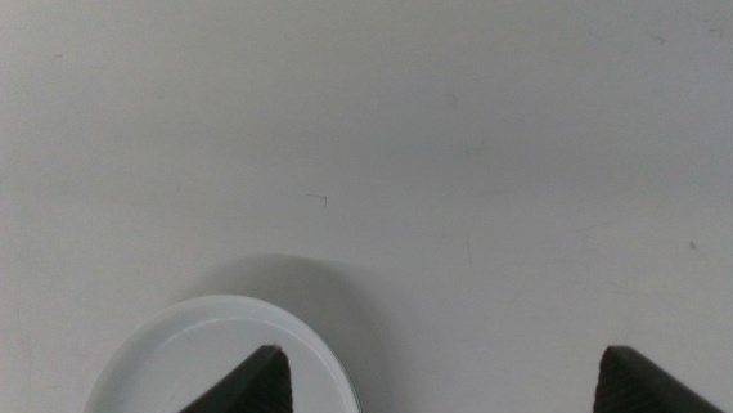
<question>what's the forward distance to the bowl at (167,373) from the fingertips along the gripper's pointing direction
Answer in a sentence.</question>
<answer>Only counting the approach direction, the bowl at (167,373) is forward of the fingertip plane by 225 mm.</answer>
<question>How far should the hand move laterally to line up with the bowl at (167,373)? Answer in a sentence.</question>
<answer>Laterally, the bowl at (167,373) lies away from the gripper tips by 166 mm to the left.</answer>
